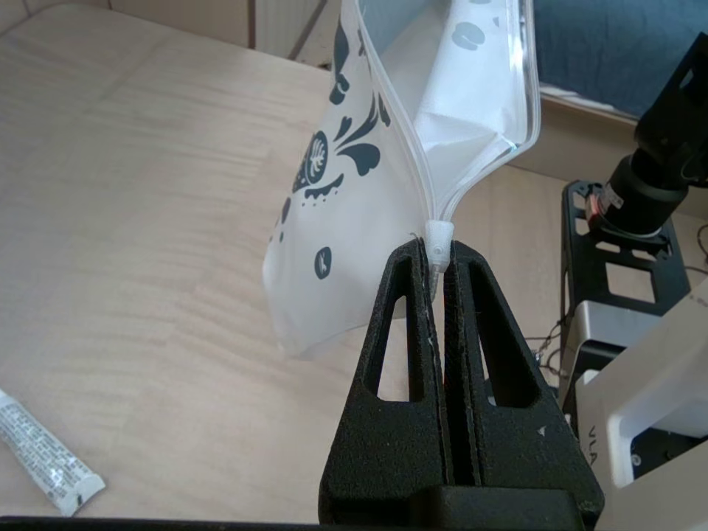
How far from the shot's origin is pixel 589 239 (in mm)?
568

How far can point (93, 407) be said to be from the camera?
0.24 metres

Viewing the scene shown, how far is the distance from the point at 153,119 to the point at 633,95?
129.0cm

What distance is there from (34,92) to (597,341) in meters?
0.53

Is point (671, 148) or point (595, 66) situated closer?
point (671, 148)

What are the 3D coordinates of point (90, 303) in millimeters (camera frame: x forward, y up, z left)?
(270, -21, 141)

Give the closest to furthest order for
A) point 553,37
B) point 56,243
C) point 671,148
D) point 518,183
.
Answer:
point 56,243
point 671,148
point 553,37
point 518,183

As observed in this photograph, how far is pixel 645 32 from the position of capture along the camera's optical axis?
3.723ft

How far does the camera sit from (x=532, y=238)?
1.36 m

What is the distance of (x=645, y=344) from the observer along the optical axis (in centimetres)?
35.4

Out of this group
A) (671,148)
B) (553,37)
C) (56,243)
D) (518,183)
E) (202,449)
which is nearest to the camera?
(202,449)

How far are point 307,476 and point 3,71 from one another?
364 mm

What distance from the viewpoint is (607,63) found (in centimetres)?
119.7

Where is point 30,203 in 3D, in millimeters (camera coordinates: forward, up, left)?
(309, 38, 197)

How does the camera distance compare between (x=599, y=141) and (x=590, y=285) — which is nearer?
(x=590, y=285)

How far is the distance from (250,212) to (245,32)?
0.21 metres

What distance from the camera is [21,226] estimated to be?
300 millimetres

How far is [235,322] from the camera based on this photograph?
0.891ft

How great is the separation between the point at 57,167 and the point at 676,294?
60.6cm

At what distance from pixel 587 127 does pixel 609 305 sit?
104.7 cm

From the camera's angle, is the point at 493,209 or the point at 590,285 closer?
the point at 590,285

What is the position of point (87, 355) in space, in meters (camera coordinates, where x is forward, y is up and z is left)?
(0.252, -0.045, 0.134)

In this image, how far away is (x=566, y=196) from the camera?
62.1 cm
